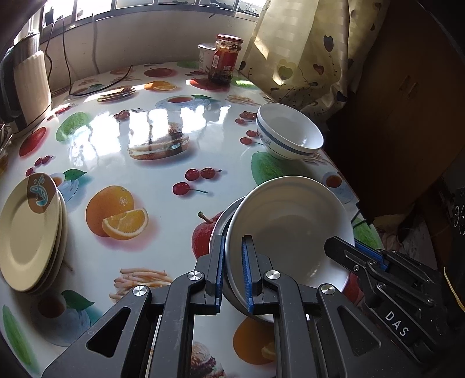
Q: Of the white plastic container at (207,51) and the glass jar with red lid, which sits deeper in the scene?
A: white plastic container
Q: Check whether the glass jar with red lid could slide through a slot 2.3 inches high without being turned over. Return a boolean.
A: False
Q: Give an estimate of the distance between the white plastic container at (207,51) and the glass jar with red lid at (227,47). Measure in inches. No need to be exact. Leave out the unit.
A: 4
